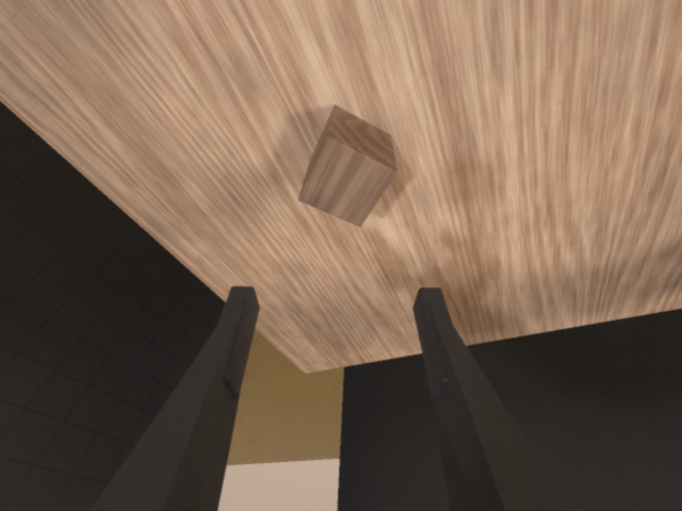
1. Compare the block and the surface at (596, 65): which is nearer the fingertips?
The block.
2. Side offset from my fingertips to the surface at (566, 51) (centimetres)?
Right by 14.6 cm.
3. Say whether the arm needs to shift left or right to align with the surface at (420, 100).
Right.
